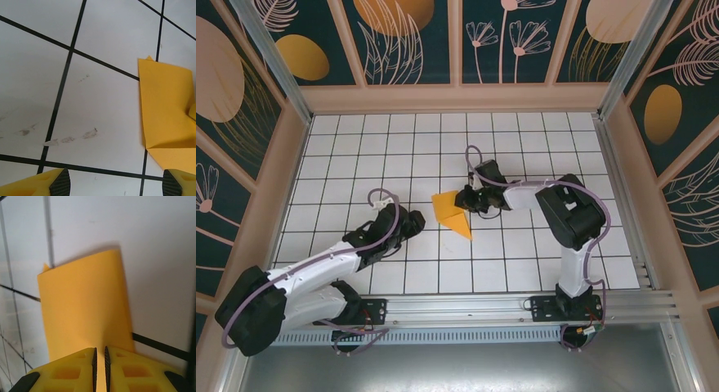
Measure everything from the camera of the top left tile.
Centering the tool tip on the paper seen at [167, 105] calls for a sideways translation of 2.4 inches right.
